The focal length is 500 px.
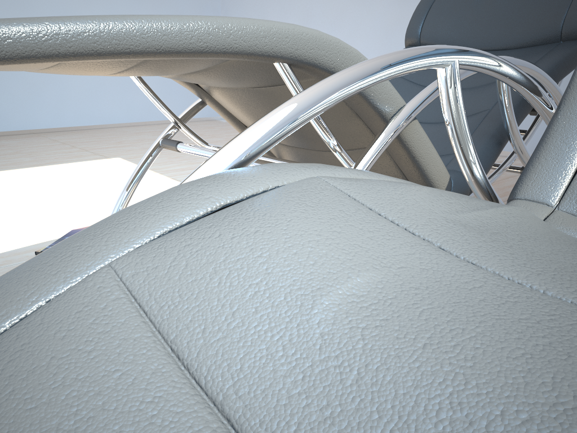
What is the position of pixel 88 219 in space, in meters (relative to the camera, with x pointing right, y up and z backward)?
(-0.88, -0.01, -2.19)

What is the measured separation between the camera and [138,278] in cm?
31

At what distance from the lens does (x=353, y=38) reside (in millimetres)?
4676

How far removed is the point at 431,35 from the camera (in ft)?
6.70

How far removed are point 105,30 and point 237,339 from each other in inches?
21.7

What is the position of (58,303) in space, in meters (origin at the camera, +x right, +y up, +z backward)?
(-0.14, -0.05, -0.30)

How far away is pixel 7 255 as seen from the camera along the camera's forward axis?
176 cm

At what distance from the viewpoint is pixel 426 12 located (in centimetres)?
209

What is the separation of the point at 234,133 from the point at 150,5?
1.82m

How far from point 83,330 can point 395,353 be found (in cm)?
17

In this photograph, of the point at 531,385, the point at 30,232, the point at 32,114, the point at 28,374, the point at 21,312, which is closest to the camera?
the point at 531,385

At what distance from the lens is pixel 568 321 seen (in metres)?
0.25

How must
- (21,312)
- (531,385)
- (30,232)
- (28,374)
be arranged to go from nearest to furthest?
(531,385), (28,374), (21,312), (30,232)

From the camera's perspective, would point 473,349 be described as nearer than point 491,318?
Yes

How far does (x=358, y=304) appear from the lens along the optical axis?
0.27 metres

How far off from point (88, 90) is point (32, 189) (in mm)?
2909

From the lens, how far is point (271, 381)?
235 millimetres

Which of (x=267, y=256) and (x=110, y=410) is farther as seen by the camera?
(x=267, y=256)

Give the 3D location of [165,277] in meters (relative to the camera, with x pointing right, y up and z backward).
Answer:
(-0.07, -0.04, -0.30)

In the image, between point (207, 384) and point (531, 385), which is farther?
point (207, 384)

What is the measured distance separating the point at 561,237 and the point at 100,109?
5.60 m

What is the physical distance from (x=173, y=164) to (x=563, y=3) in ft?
8.10

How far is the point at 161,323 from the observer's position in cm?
28
